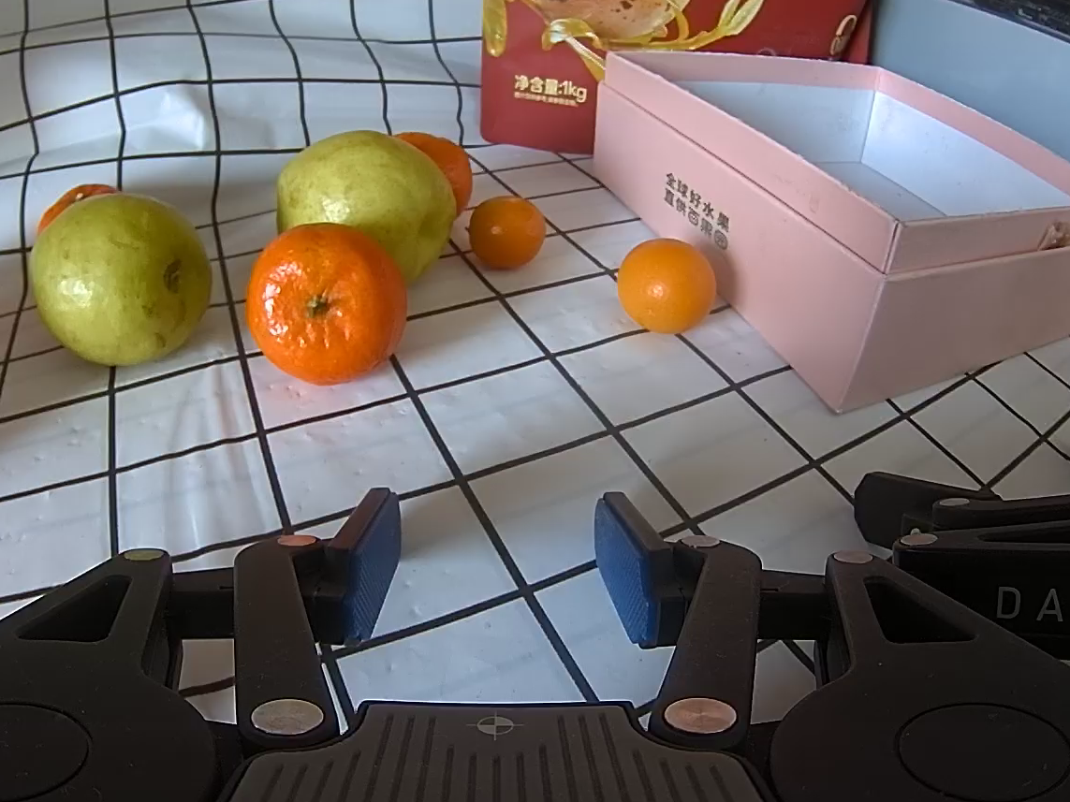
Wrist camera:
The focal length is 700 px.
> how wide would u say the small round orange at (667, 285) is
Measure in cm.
3.4 centimeters
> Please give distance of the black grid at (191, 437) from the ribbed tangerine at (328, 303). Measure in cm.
Approximately 5.9 centimeters.
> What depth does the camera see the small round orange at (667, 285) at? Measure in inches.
Somewhere near 8.9 inches.
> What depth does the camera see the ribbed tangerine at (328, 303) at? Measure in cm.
The depth is 19.3 centimeters.
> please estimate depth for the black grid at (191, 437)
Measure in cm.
Looks like 19.6 centimeters.
